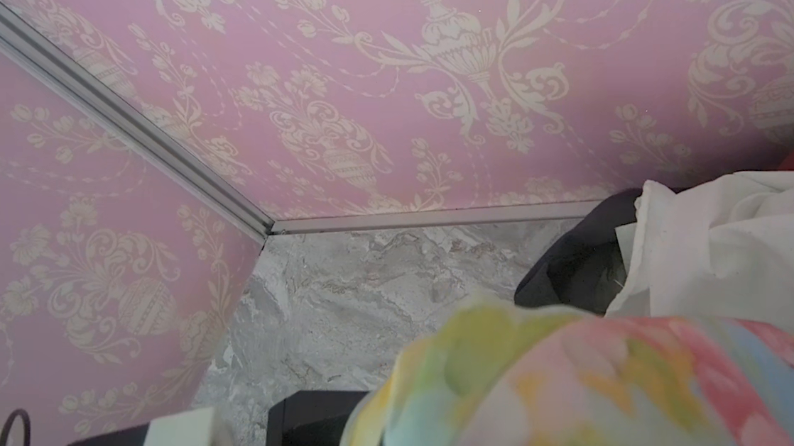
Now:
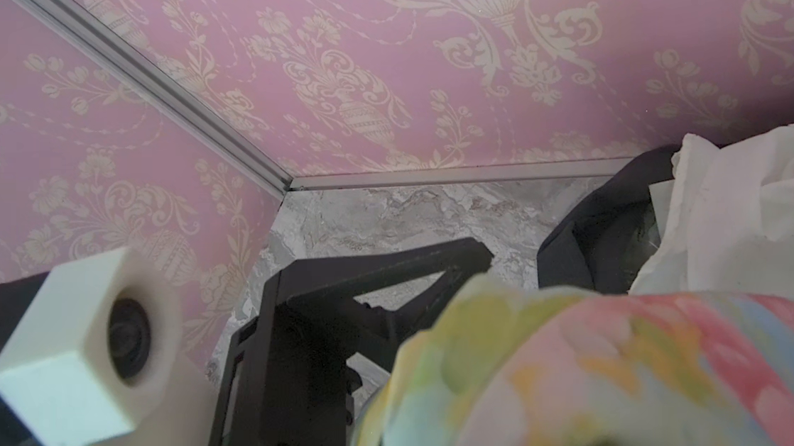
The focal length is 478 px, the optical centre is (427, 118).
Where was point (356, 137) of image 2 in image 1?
[339, 182]
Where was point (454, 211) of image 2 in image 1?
[434, 253]
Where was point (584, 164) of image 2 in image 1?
[556, 206]
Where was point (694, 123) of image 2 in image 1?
[654, 168]
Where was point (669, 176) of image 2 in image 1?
[632, 219]
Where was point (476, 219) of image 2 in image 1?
[455, 261]
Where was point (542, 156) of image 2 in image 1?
[517, 199]
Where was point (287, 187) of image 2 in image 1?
[269, 231]
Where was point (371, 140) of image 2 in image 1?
[353, 185]
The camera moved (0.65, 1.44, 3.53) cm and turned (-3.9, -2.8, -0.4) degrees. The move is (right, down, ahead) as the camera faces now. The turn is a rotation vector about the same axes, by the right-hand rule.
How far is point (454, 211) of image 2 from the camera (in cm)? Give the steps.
Same point in image 1: (434, 253)
Lens distortion: small
Without the rotation = (434, 253) rotated by (3.9, 2.8, 0.4) degrees = (456, 219)
Disparity in y = 219 - 211 = 8 px, too small to triangulate
Estimated depth ≈ 66.7 cm
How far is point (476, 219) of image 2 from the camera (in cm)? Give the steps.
Same point in image 1: (455, 261)
Lens distortion: small, but non-square pixels can throw off triangulation
Estimated depth ≈ 63.7 cm
